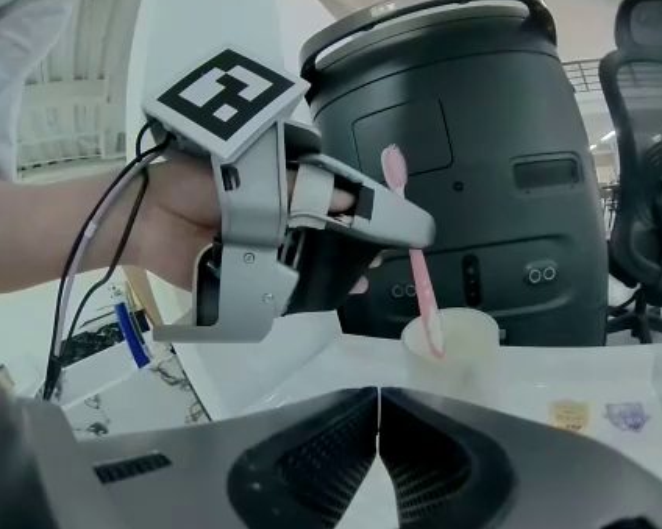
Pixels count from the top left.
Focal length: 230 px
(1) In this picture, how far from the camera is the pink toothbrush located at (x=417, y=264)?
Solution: 16.7 centimetres
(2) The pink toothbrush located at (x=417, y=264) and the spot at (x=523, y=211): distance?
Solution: 26.5 centimetres
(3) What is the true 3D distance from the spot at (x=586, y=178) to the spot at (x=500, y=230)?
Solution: 17.7 centimetres
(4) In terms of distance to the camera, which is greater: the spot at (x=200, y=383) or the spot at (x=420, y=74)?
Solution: The spot at (x=200, y=383)
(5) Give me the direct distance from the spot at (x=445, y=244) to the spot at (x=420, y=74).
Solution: 28.8 centimetres
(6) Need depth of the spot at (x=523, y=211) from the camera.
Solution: 28.0 centimetres
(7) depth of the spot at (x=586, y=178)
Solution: 22.8 centimetres
